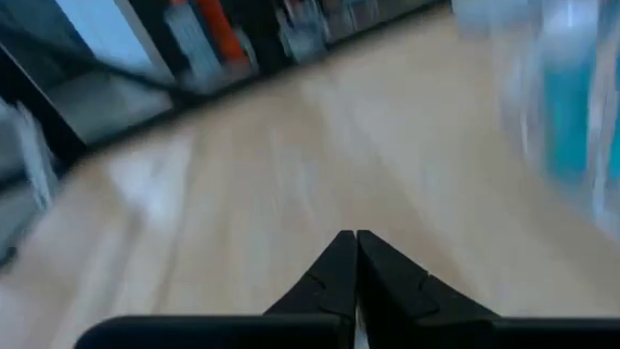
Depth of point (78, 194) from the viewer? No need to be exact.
Close to 47 cm.
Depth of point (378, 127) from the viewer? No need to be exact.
Close to 33 cm.
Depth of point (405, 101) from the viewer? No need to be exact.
Close to 35 cm.
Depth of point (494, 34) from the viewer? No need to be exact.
Close to 41 cm.
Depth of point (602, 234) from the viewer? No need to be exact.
Close to 17 cm.
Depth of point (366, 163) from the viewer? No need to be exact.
Close to 29 cm.
